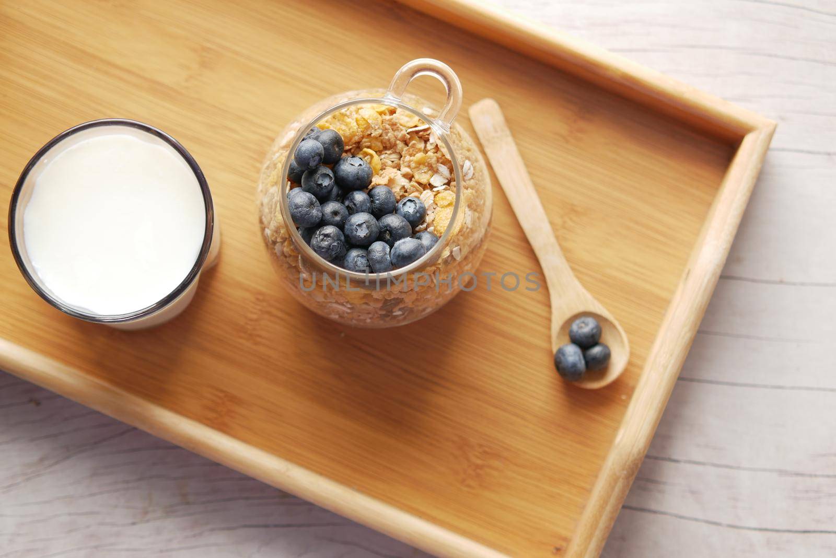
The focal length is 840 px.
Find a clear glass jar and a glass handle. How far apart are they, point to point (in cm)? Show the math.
Clear glass jar: at (398, 166), depth: about 31.1 cm
Glass handle: at (437, 74), depth: about 31.7 cm
Gap in the image plane: about 3.9 cm
Depth gap = 31.7 - 31.1 = 0.6 cm
Distance = sqrt(gap in the image plane^2 + depth gap^2) = sqrt(3.9^2 + 0.6^2) = 3.9 cm
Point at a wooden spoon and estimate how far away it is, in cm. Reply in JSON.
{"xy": [547, 246], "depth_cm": 38.3}
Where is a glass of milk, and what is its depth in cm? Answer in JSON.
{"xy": [114, 224], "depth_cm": 33.8}
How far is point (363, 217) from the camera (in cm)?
29.3
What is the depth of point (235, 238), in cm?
38.0
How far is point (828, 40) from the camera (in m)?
0.43
